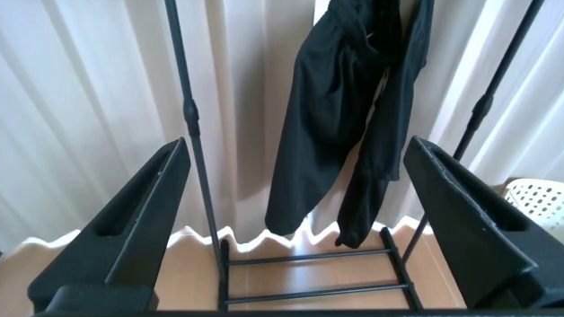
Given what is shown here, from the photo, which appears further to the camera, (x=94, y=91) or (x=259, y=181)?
(x=259, y=181)

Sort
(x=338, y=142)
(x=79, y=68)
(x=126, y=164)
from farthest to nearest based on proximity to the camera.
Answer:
(x=126, y=164)
(x=79, y=68)
(x=338, y=142)

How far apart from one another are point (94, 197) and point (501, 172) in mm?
1607

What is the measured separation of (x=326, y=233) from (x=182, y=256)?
2.180 ft

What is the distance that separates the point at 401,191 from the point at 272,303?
0.69 meters

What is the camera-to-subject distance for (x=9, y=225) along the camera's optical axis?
1.20m

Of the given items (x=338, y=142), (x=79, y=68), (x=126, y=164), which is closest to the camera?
(x=338, y=142)

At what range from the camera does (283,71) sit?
2.688 ft

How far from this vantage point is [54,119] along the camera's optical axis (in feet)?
3.00

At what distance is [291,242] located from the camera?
4.443 ft

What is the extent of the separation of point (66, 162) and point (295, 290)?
994 millimetres

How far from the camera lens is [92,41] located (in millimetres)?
784

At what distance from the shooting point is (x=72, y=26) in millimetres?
749

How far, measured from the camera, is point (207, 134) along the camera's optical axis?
0.97m

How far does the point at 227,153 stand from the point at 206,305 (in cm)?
61.6

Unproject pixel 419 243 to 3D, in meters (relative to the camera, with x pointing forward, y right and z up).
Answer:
(1.350, 0.639, -0.396)

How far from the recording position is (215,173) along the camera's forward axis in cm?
108.5

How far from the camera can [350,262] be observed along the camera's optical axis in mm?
1279

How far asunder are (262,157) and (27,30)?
738 mm

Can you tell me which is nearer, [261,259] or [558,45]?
[558,45]

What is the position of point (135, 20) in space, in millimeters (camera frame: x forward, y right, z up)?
(753, -385, 363)

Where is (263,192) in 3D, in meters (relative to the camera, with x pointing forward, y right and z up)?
(1.150, -0.073, -0.135)

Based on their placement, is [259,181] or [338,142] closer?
[338,142]
